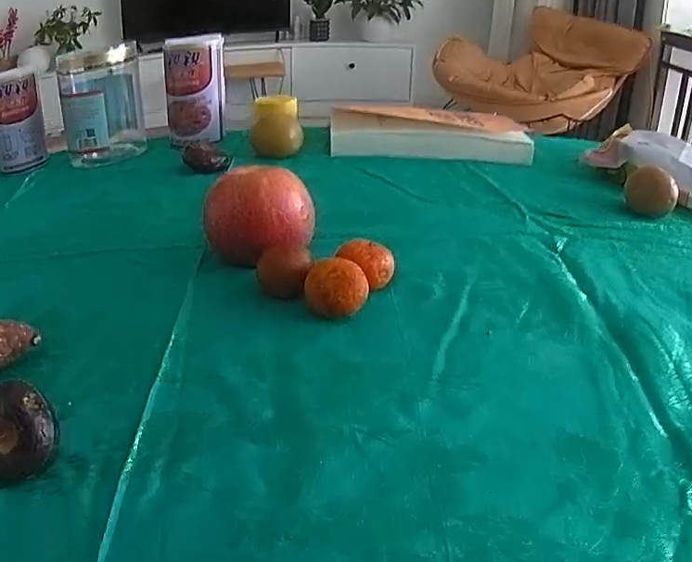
Find a dark round fruit and give the pixel. If something is missing from the image, reply "not visible".
Answer: 17,432
For this image, determine the depth of the spot at 348,38. Reply in plain English.
Answer: Relative to the camera, the spot at 348,38 sits at a depth of 318.4 centimetres.
Find a jar and give the pixel. If something is missing from the image, reply "not visible".
Answer: 100,110
At which pixel can you see a large red fruit, and how far away, in cm? If something is missing from the image, reply "not visible".
Answer: 260,214, 33.9 centimetres
Quick one: depth of the yellow-green fruit? Reply in plain English. If something is missing from the image, reply "not visible".
Answer: The depth at the yellow-green fruit is 56.2 centimetres.
Give me the depth of the spot at 4,235. Reply in plain English.
Answer: In camera coordinates, the spot at 4,235 has a depth of 43.3 centimetres.
